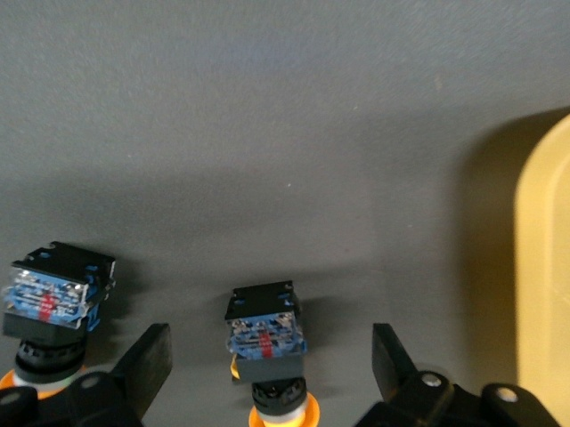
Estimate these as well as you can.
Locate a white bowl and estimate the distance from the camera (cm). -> White bowl not found.
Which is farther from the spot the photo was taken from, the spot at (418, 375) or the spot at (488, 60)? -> spot at (488, 60)
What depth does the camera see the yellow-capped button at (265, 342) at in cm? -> 16.1
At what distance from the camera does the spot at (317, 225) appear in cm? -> 17.5
